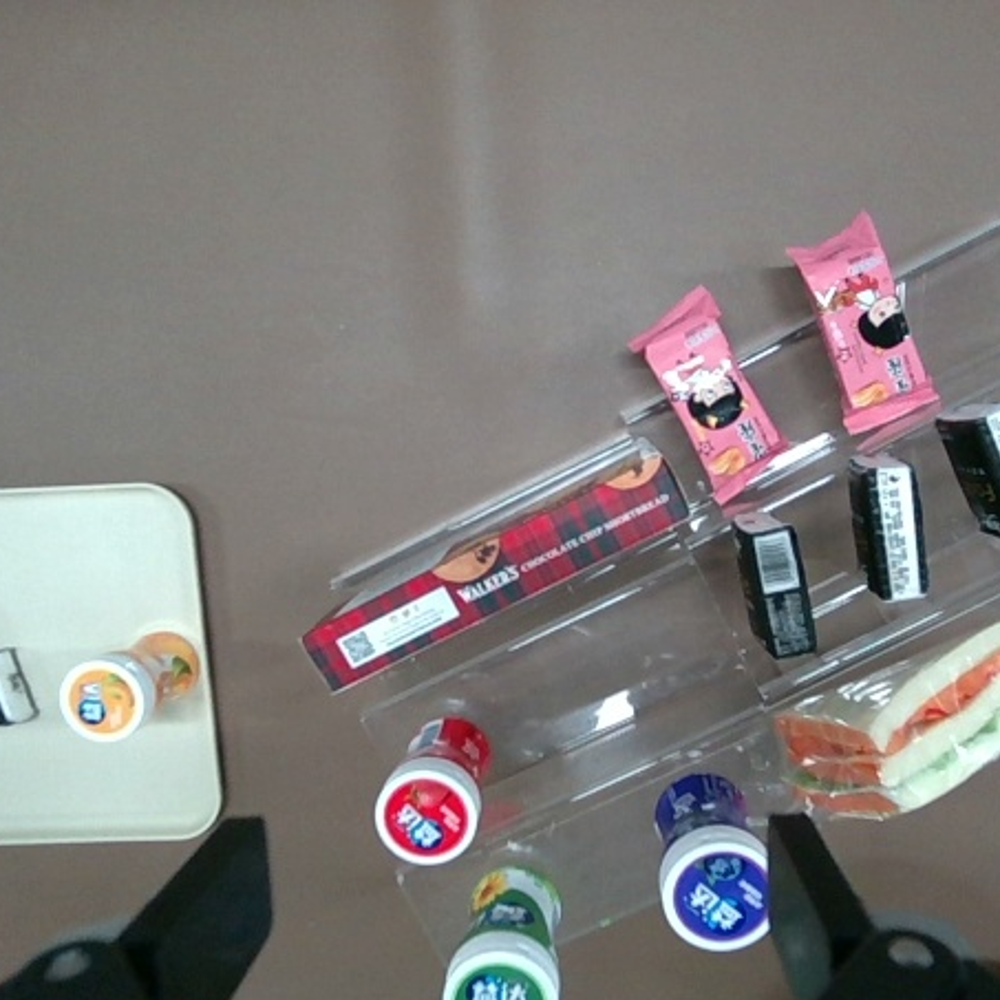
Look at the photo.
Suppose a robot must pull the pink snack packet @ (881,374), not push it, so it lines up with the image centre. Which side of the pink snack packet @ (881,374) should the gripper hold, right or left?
left
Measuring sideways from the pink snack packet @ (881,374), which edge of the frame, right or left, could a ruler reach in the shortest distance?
right
